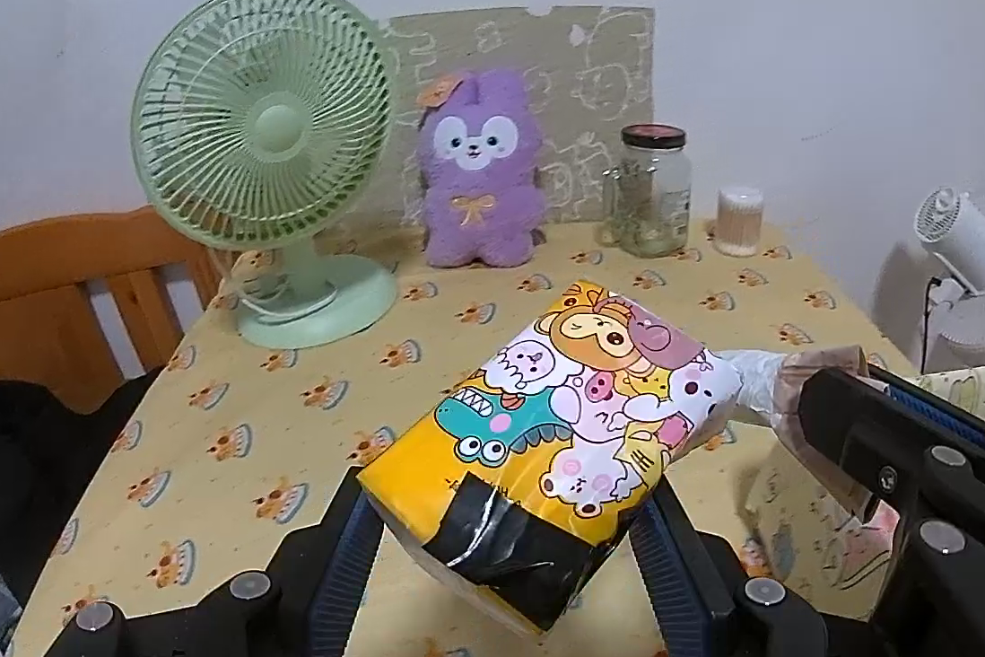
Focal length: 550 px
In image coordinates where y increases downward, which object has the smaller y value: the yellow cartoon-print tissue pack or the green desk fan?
the green desk fan
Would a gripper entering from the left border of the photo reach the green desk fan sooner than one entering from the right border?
yes
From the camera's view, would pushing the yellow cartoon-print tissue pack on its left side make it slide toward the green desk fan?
no
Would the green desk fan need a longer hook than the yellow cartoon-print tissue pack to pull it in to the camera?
yes
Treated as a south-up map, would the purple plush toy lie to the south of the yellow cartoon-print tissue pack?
yes
